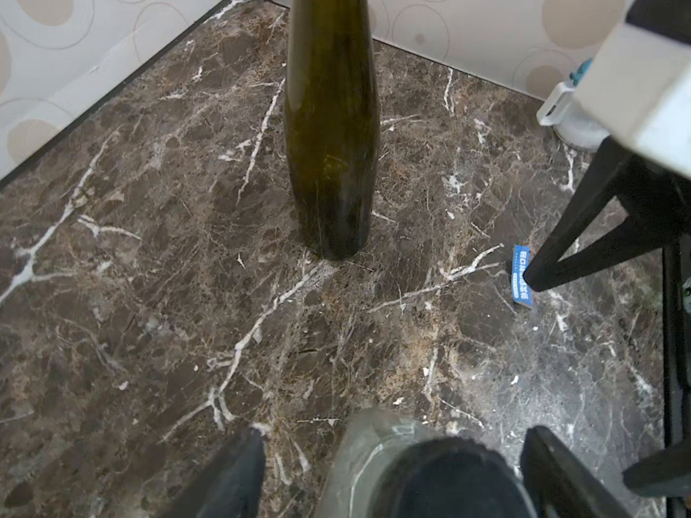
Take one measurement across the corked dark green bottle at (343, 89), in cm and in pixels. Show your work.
Physical size ≈ 5.8 cm
Opposite edges: (286, 93), (375, 87)
Apparent size = √((375 - 286)² + (93 - 87)²) = 89 px
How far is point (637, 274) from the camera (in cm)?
41.8
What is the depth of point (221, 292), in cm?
35.0
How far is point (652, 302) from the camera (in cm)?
40.1
